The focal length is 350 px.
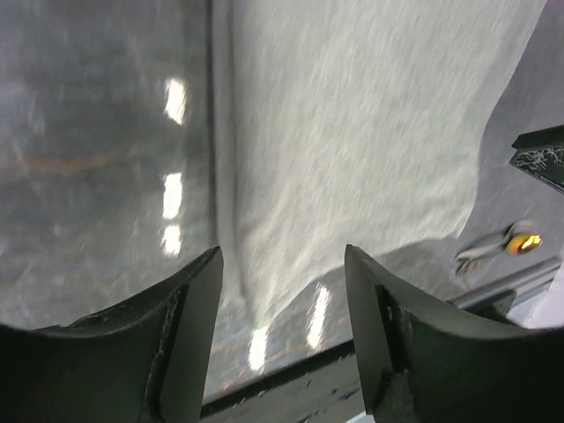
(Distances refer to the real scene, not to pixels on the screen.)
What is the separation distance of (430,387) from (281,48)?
6.48 inches

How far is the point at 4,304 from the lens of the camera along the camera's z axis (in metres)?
0.154

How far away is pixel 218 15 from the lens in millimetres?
154

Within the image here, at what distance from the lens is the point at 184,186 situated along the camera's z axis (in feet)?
0.586

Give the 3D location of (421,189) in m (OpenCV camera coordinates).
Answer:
(0.115, -0.019, 0.293)

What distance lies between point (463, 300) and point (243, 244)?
0.382 metres

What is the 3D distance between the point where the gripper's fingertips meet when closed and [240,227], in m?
0.063

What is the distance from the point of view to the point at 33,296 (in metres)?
0.160

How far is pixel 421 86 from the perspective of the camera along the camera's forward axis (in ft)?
0.796

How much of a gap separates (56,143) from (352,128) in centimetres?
16.1

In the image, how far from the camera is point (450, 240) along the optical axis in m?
0.373

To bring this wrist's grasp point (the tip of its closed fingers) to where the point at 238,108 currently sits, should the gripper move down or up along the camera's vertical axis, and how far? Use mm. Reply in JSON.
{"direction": "up", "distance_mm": 72}

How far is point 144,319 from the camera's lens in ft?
0.248

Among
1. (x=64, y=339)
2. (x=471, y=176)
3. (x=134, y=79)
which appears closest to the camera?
(x=64, y=339)

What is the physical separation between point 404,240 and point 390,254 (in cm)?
1.7

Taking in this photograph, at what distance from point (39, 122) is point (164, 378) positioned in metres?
0.115

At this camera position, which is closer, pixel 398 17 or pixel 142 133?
pixel 142 133

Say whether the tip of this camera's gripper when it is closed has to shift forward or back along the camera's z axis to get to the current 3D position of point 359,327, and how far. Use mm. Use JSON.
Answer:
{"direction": "back", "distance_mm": 25}

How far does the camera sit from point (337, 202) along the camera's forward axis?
0.242m

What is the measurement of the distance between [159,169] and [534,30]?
33.3cm

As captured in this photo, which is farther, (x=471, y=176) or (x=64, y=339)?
(x=471, y=176)

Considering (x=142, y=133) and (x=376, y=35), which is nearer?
(x=142, y=133)

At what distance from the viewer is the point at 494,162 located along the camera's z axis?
0.354 m

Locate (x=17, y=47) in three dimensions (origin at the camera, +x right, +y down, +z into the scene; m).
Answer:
(-0.096, -0.059, 0.122)

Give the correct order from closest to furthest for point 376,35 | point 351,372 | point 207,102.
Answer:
point 207,102 < point 376,35 < point 351,372

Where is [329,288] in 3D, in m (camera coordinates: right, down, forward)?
(0.035, 0.063, 0.285)

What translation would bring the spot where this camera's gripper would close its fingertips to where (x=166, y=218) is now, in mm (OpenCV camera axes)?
(-62, -15, 31)
